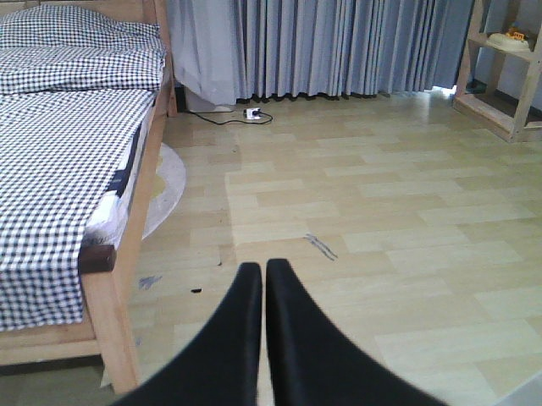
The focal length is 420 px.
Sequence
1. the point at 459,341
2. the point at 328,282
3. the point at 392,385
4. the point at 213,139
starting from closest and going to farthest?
1. the point at 392,385
2. the point at 459,341
3. the point at 328,282
4. the point at 213,139

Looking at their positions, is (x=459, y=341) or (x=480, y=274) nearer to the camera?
(x=459, y=341)

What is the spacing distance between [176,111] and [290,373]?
2.575 metres

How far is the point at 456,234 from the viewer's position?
1.716m

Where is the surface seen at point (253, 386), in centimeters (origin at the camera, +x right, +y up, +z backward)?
(-0.1, -3.4, -7.1)

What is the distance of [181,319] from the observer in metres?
1.303

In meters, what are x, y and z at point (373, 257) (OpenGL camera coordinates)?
(0.427, -0.269, -1.589)

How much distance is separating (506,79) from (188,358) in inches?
135.13

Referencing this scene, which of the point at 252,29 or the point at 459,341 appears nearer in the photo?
the point at 459,341

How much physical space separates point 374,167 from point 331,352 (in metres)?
2.229

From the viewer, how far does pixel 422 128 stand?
105.80 inches

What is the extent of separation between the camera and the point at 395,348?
4.059 ft

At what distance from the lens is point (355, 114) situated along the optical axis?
2905 mm

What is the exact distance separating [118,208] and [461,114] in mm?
2609

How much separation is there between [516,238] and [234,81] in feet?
5.483

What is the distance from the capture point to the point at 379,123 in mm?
2776

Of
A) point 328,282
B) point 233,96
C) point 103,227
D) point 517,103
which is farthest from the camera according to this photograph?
point 517,103

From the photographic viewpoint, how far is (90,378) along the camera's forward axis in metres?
1.131

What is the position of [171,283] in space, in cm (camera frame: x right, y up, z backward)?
(-30.5, -33.5, -144.5)

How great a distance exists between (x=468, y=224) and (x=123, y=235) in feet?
4.658

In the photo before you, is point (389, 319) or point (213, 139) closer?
point (389, 319)

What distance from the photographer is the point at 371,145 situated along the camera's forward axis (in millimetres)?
2462

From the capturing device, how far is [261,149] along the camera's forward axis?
7.948 feet
